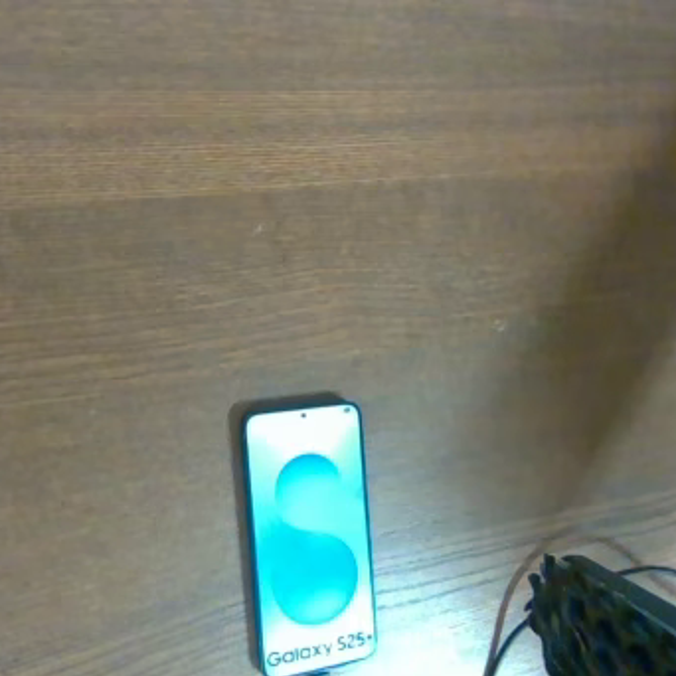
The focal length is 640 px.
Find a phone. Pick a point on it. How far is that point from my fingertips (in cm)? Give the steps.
Where the fingertips would meet: pixel (245, 584), depth: about 9.5 cm
Phone: pixel (301, 441), depth: about 37.7 cm
Forward = object depth - fingertip depth = 37.7 - 9.5 = 28.2 cm
Right of the fingertips: about 3.0 cm
Down from the fingertips: about 1.6 cm
Distance = sqrt(forward^2 + right^2 + down^2) = sqrt(28.2^2 + 3.0^2 + 1.6^2) = 28.4 cm
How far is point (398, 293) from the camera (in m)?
0.41
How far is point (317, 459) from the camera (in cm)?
38.0
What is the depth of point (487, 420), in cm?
43.1
